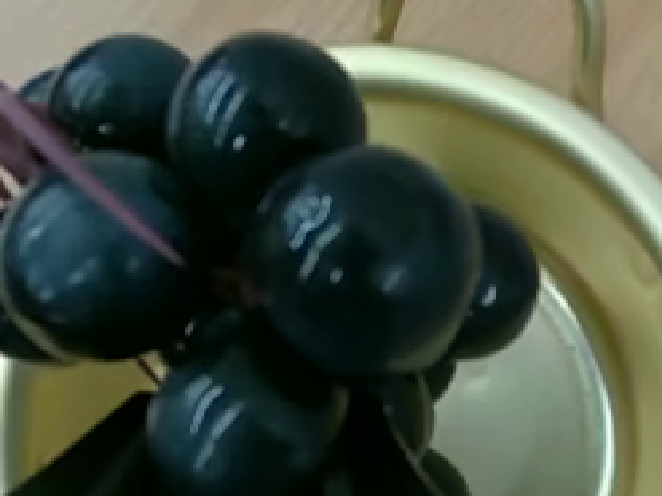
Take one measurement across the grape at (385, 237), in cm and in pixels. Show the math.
Physical size ≈ 2.2 cm
Edge pixels: (297, 346), (436, 176)
Size in pixels = sqrt((436 - 297)^2 + (346 - 176)^2) = 220 px
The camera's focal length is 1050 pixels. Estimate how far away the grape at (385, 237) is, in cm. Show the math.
Distance from the camera = focal length * physical size / size in pixels = 1050 * 2.2 / 220 = 10.5 cm
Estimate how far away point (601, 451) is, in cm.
26.7
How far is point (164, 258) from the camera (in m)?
0.10
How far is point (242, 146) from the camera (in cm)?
10.7
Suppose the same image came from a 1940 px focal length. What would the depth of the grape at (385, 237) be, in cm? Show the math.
Distance from the camera = focal length * physical size / size in pixels = 1940 * 2.2 / 220 = 19.4 cm
